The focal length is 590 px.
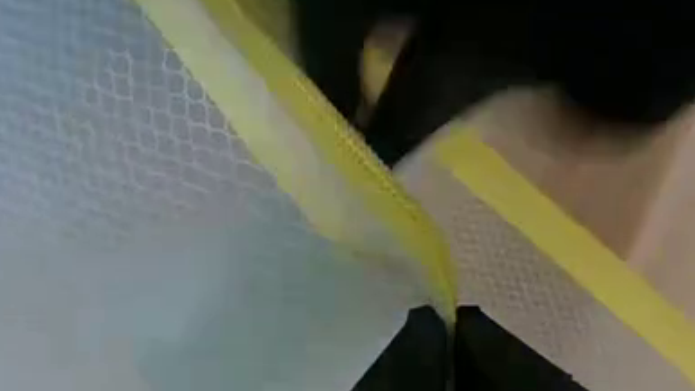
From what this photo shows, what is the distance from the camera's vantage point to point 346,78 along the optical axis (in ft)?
0.448

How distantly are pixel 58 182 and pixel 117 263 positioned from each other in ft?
0.103

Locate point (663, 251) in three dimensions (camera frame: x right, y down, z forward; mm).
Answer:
(138, 24, 242)

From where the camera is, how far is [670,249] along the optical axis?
243 millimetres

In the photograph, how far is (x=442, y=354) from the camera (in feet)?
0.275

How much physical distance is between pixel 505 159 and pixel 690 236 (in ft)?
0.302

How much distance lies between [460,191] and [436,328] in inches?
5.64

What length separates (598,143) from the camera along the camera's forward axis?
0.241m

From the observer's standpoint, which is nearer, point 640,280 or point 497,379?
point 497,379

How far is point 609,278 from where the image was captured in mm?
237

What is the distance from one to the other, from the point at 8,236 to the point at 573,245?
20.9cm

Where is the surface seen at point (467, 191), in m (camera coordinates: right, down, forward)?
(0.048, -0.001, 0.231)

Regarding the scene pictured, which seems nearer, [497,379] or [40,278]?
[497,379]

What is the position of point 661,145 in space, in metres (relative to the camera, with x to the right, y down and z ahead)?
(0.136, -0.022, 0.243)

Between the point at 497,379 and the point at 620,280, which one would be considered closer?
the point at 497,379

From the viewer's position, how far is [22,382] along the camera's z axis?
8.13 inches

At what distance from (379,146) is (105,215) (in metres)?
0.096

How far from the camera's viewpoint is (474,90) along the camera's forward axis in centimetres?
12.1

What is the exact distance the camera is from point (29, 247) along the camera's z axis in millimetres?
199

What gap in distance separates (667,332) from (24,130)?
25.7 centimetres

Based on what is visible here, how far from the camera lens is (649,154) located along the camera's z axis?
9.55 inches
